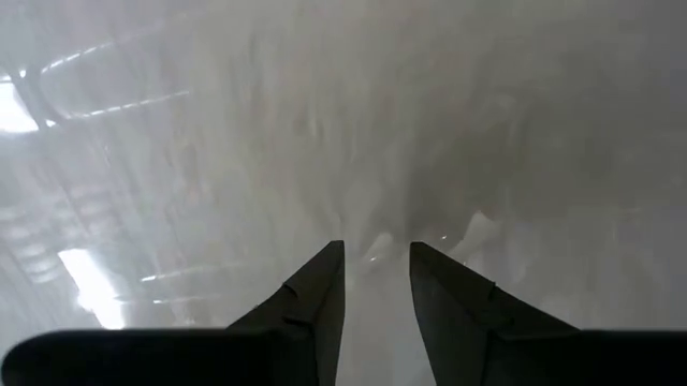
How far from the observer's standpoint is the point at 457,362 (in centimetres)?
7.2

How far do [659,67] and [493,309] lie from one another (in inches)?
3.02

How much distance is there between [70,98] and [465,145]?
0.125m

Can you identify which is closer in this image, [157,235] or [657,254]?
[657,254]

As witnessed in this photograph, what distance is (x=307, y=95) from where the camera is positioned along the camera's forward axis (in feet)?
0.330

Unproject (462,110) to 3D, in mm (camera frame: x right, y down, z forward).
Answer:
(32, -24, 96)

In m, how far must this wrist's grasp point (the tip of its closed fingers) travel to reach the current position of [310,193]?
0.030

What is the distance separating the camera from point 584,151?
0.316ft

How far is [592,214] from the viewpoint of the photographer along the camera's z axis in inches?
4.05

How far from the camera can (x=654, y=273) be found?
0.107 meters

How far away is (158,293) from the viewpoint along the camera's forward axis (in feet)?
0.457

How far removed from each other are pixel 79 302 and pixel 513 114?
183mm

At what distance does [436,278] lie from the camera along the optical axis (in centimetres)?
8.1

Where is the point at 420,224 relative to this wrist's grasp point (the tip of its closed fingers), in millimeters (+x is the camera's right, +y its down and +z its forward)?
(13, -10, 2)

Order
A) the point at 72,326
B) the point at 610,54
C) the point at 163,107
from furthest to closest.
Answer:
1. the point at 72,326
2. the point at 163,107
3. the point at 610,54

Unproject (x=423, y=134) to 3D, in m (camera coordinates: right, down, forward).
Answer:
(0.022, -0.018, 0.100)

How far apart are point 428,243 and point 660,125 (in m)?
0.070

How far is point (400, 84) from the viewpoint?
3.77 inches

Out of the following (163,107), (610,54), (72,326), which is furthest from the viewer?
(72,326)

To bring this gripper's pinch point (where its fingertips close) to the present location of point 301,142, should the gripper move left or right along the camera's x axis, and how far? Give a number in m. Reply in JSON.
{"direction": "left", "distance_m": 0.024}

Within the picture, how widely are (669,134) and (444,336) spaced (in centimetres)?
8.1

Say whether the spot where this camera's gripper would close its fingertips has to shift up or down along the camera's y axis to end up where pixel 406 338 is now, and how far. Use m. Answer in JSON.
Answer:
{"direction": "down", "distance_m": 0.035}

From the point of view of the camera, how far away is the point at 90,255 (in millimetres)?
137

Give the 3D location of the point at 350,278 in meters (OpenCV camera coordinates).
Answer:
(0.001, 0.029, 0.123)

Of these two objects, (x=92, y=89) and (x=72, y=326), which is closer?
(x=92, y=89)

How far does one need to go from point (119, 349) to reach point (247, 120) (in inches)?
3.20

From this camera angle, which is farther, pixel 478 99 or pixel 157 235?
pixel 157 235
